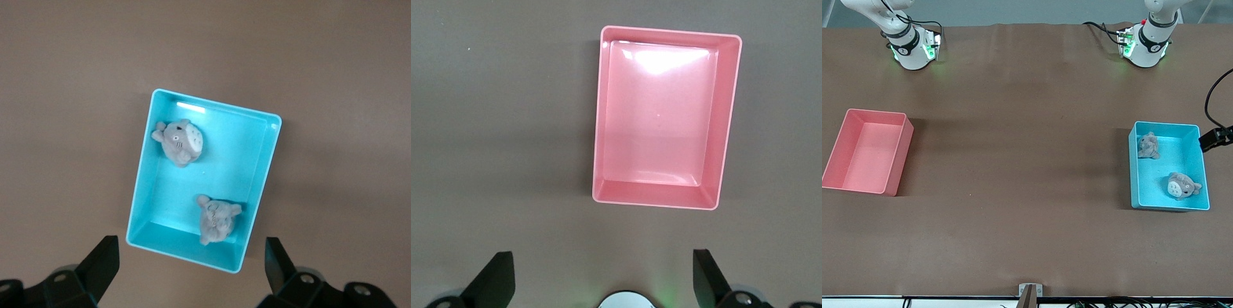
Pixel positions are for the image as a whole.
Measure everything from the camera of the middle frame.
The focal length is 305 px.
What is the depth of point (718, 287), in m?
0.115
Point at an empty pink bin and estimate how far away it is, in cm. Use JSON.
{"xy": [727, 128], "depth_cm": 55.6}
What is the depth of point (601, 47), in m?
0.520
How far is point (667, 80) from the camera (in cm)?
62.4
